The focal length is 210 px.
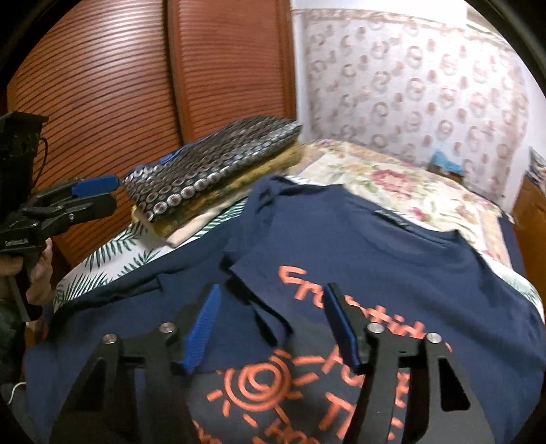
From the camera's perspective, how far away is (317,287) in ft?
0.700

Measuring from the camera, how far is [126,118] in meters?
0.555

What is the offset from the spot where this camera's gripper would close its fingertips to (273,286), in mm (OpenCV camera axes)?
(1, 18, 85)

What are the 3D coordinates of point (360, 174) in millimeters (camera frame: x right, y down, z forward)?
(477, -311, 1024)

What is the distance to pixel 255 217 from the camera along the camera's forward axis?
28.8 centimetres

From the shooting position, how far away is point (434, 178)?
38.47 inches

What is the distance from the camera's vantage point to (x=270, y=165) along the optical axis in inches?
13.98

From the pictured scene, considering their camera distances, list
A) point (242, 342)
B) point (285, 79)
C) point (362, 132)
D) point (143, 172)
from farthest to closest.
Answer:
1. point (362, 132)
2. point (285, 79)
3. point (143, 172)
4. point (242, 342)

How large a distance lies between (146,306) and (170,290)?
3.7cm

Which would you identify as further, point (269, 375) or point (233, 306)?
point (233, 306)

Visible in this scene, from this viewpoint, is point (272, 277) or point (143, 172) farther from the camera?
point (143, 172)

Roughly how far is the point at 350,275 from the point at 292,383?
5.18 inches

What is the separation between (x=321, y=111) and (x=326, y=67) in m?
0.498

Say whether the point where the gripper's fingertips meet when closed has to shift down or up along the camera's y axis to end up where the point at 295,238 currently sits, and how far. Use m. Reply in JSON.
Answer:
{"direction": "up", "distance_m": 0.029}

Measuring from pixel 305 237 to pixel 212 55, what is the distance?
91.5 centimetres

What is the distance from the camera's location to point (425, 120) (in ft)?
4.156

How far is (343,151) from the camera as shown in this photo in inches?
48.94

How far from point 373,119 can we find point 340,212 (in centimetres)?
183.8

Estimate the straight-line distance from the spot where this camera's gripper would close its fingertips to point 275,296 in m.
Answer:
0.078

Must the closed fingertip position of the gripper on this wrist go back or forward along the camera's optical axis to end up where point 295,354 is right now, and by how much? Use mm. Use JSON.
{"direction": "forward", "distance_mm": 33}

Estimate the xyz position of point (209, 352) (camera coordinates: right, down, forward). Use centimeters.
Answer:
(-5.6, 10.9, 16.5)

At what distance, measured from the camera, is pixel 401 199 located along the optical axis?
82.8 centimetres

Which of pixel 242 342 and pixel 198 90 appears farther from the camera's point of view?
pixel 198 90

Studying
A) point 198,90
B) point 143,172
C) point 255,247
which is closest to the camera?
point 255,247

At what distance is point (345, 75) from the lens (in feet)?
4.879

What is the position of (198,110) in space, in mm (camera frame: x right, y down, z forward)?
(-307, -519, 750)

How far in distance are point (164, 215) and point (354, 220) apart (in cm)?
26.9
